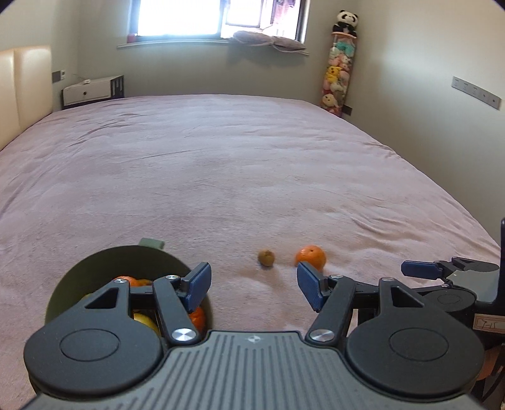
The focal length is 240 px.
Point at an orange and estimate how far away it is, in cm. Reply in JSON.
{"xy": [311, 254], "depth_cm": 34.7}
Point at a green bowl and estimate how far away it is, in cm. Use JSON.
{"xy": [142, 261], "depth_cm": 26.9}
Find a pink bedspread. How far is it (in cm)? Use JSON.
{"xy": [225, 178], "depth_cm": 56.2}
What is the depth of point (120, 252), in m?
0.260
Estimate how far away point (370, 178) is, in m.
0.670
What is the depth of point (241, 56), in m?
1.934
